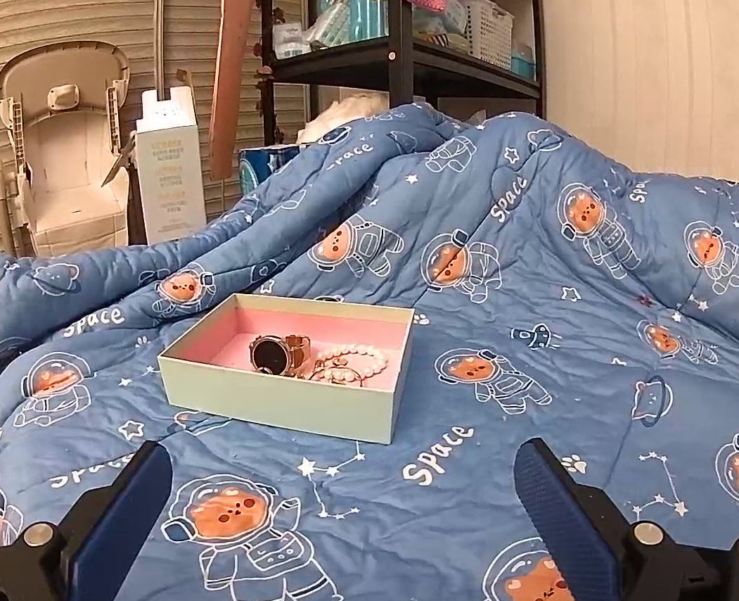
Query: How far do you reckon the surface at (x=276, y=87) is from the surface at (x=53, y=336)?
Result: The actual distance between the surface at (x=276, y=87) and the surface at (x=53, y=336) is close to 1.72m.
Query: Please determine whether the surface at (x=602, y=419) is closer to the camera than the surface at (x=545, y=210).
Result: yes
Query: How far off is the surface at (x=628, y=286) from whoever took this picture?
Result: From the viewpoint of this photo, the surface at (x=628, y=286) is 0.50m away.
